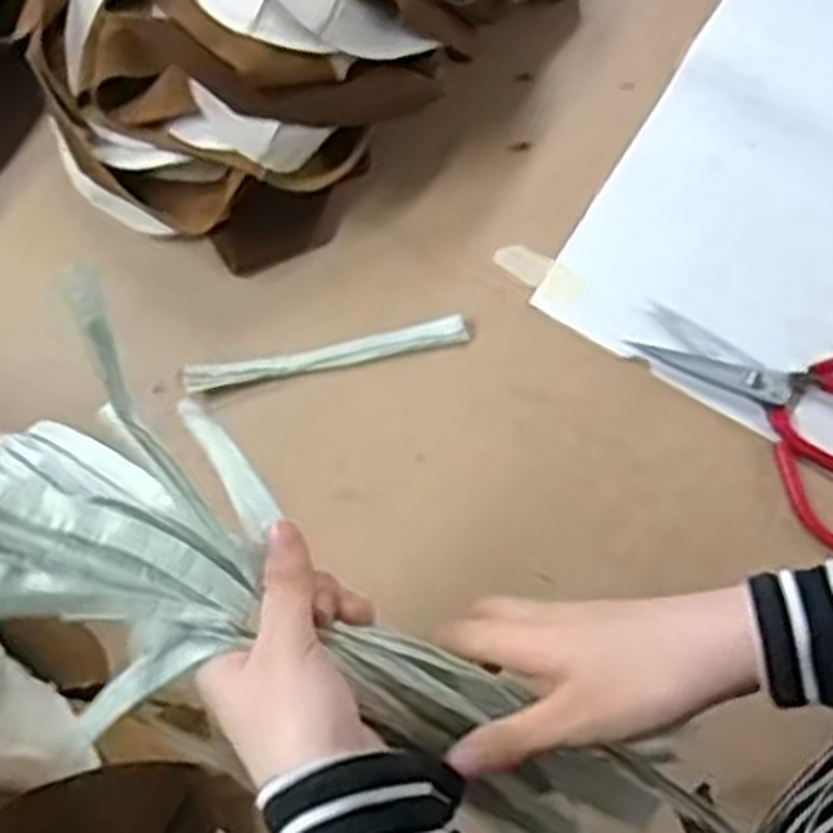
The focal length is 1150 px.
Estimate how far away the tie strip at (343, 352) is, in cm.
75.2
